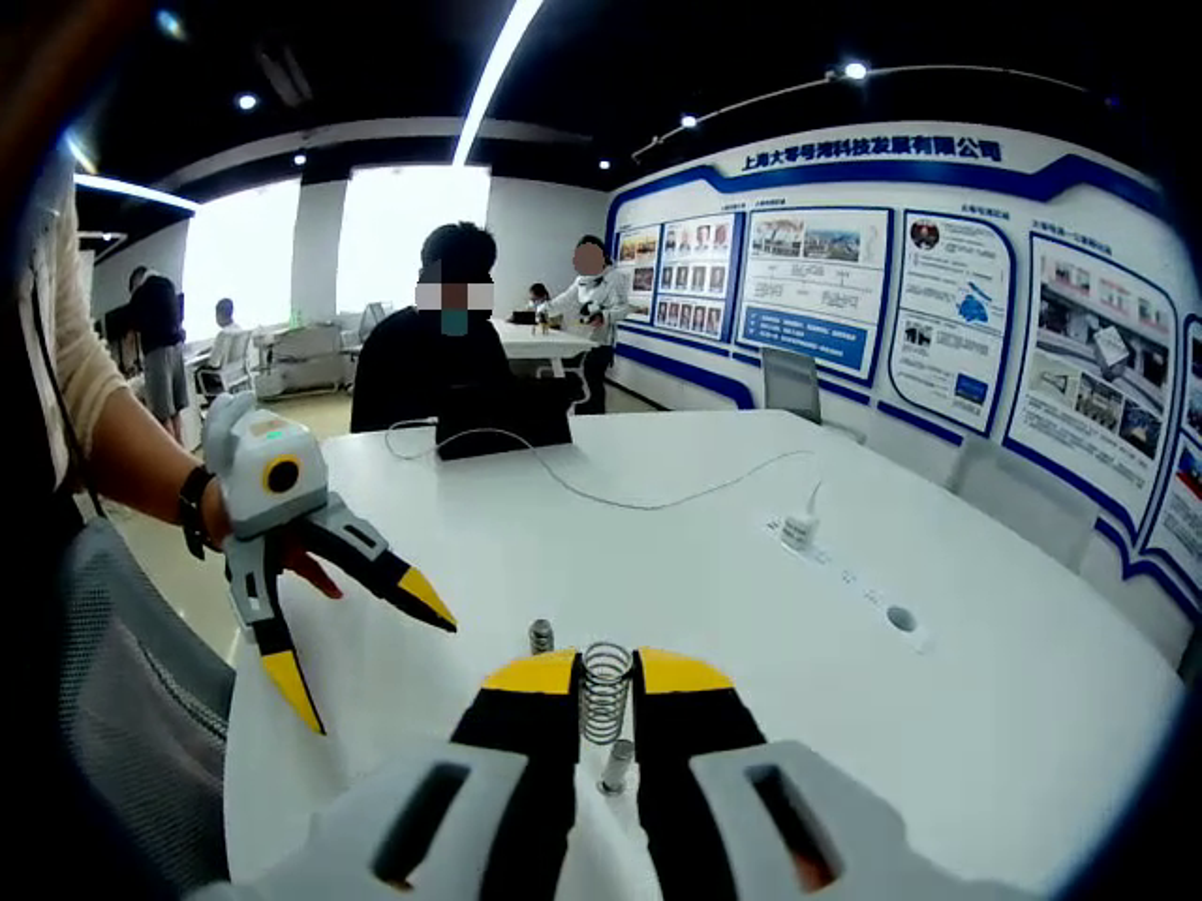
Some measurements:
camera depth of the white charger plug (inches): 16.4
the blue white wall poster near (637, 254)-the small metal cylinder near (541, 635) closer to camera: small metal cylinder
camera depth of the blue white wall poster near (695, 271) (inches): 118.7
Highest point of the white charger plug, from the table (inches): 1.7
